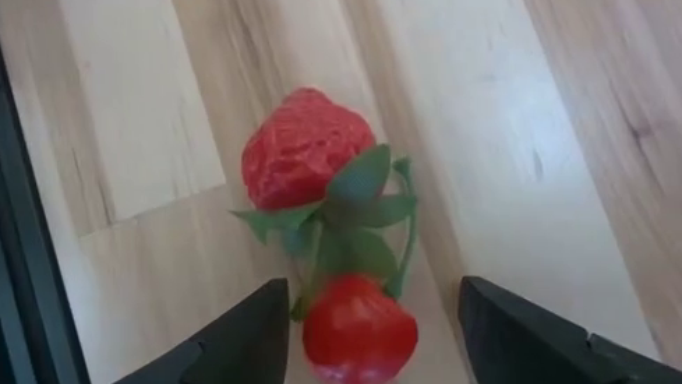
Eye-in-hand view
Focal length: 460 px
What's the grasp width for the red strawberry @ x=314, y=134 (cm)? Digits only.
2
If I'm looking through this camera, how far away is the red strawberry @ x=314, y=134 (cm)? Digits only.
9
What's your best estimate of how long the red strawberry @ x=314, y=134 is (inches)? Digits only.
1
